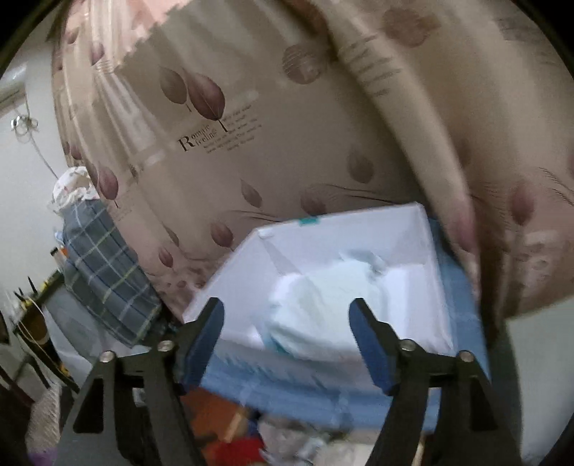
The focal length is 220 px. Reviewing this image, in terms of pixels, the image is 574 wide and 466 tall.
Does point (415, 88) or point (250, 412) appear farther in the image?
point (250, 412)

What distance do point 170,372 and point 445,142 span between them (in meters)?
0.33

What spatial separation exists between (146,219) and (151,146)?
261 millimetres

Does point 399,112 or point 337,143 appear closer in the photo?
point 399,112

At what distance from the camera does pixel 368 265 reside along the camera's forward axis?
1.211 ft

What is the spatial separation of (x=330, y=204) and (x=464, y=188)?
32.0 cm

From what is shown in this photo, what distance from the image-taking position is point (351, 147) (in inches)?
15.44

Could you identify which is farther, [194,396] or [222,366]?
[194,396]

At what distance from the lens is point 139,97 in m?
0.41

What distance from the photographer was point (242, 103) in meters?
0.39

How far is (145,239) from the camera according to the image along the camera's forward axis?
683 millimetres

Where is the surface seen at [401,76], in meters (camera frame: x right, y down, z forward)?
(0.130, -0.188, 0.169)

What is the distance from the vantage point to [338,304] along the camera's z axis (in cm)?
34.4

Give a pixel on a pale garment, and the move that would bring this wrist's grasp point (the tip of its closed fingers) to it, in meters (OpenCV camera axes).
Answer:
[323,308], offset (0.060, 0.071, 0.220)

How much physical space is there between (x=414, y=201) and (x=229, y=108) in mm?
452

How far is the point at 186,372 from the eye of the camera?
0.06 m

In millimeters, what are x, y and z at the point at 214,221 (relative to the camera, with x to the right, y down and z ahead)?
(-212, -67, 633)

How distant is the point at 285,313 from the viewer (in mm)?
372

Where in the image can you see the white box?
(427, 251)
